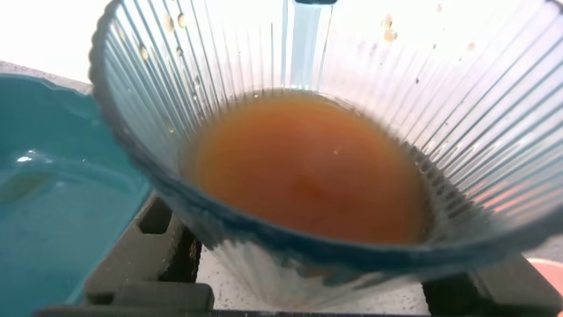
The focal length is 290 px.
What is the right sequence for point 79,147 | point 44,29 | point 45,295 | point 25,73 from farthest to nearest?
1. point 25,73
2. point 44,29
3. point 79,147
4. point 45,295

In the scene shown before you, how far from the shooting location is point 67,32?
0.990ft

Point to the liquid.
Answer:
(307, 167)

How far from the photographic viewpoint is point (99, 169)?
0.272 meters

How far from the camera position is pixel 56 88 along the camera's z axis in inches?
9.53

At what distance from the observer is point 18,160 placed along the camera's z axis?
26.4 cm

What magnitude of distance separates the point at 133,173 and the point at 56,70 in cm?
19.2

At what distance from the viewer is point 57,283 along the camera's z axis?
220 millimetres

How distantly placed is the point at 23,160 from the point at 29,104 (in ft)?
0.195

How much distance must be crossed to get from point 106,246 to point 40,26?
0.251 meters

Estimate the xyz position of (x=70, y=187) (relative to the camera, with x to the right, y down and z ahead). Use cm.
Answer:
(-19.7, 2.5, 26.8)

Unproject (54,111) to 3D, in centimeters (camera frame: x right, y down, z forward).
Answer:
(-19.8, -4.4, 24.9)

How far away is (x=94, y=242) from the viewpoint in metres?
0.242

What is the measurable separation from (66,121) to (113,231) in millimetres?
107

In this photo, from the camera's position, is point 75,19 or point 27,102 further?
point 75,19

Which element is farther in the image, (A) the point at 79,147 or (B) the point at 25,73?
(B) the point at 25,73

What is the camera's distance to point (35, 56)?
1.097 ft

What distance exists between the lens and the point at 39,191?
0.261 metres
